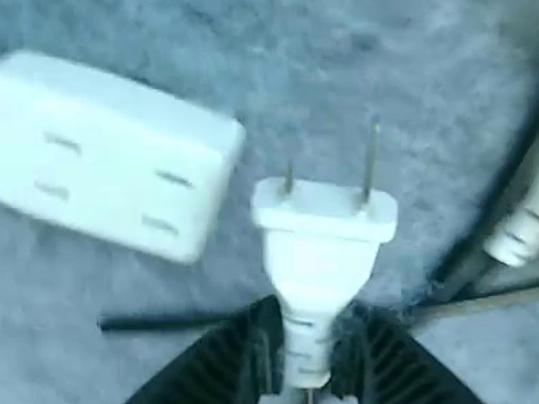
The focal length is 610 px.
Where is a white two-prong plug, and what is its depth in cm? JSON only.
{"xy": [316, 241], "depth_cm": 11.0}
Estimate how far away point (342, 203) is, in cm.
10.8
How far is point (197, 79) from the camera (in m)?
0.13
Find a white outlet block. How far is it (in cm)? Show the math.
Position in the image: (93, 154)
Opposite edges: (55, 225), (106, 72)
Span in pixels = √((106 - 55)² + (225 - 72)²) = 161 px
Physical span ≈ 3.2 cm
Depth = focal length × physical span / span in pixels = 610 × 3.2 / 161 = 12.1 cm
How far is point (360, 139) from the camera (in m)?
0.14
